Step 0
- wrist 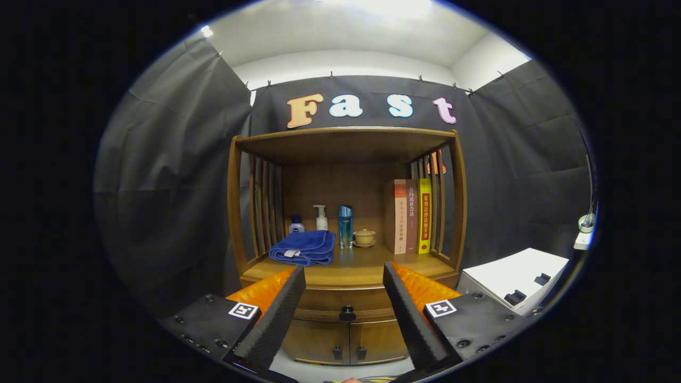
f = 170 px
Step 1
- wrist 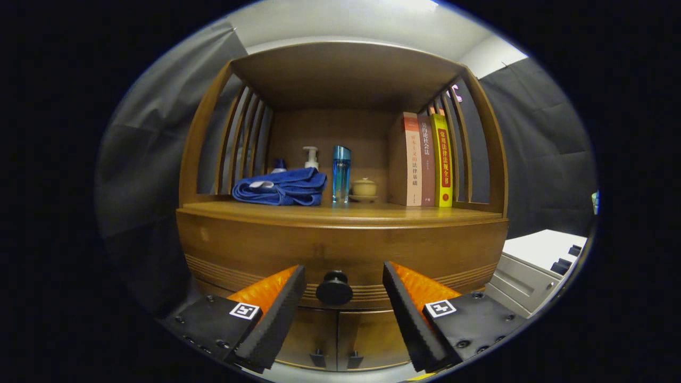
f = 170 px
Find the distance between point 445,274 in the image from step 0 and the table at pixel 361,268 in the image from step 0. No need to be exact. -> 9 in
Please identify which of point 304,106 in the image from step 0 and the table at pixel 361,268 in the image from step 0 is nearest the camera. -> the table at pixel 361,268 in the image from step 0
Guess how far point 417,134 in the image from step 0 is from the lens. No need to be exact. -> 15 in
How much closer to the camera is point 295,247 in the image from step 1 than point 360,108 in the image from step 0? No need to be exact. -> 38 in
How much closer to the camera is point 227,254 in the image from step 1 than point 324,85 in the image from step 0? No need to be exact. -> 38 in
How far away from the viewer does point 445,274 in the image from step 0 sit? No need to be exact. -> 14 in
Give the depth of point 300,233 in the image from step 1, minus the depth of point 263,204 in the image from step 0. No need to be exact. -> -15 in
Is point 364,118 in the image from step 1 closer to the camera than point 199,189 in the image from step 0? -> yep
